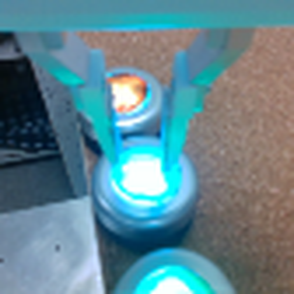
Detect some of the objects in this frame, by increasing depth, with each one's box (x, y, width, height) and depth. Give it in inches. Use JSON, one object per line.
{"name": "round glowing puck light", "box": [116, 248, 118, 46], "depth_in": 7.7}
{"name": "round glowing puck light", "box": [91, 136, 105, 109], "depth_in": 8.7}
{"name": "round glowing puck light", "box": [80, 66, 84, 84], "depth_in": 10.8}
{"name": "white metal panel", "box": [0, 196, 105, 98], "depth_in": 28.1}
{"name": "white metal panel", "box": [35, 66, 53, 130], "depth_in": 47.2}
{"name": "black keyboard", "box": [0, 60, 60, 104], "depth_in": 75.4}

